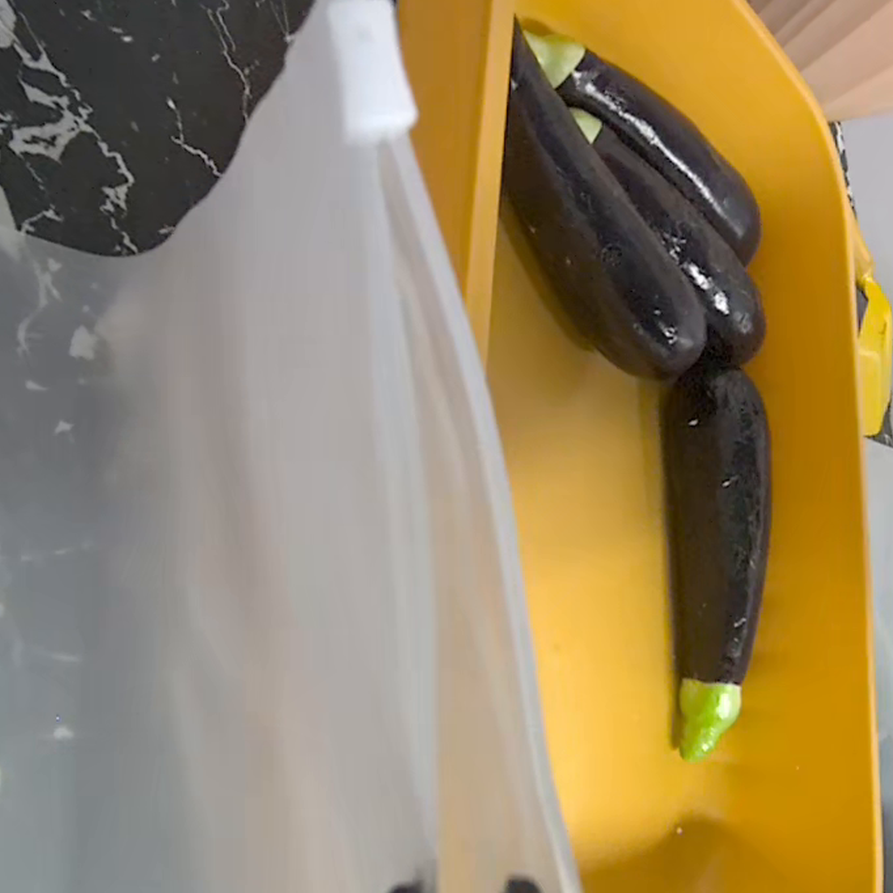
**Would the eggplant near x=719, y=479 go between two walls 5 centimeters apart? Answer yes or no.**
yes

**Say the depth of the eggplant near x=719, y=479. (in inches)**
It's roughly 14.5 inches from the lens.

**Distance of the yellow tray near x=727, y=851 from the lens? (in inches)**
That's 14.1 inches.

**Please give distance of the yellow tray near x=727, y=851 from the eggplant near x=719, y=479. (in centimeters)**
14.1 centimeters

